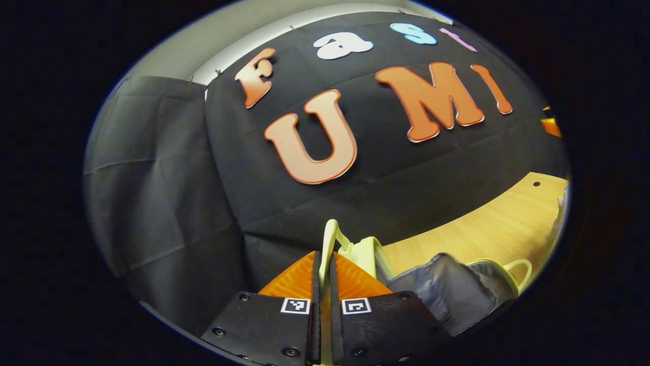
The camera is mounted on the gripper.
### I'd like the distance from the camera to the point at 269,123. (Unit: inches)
About 23.2 inches.

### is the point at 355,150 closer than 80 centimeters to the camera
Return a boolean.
True

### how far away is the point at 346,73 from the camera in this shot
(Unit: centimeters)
Maybe 46.4 centimeters.

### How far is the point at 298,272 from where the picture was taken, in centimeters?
Somewhere near 9.8 centimeters.

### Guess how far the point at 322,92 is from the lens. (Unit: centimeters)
That's 50.7 centimeters.

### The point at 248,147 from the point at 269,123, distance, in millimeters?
Around 154 millimeters, point to point.

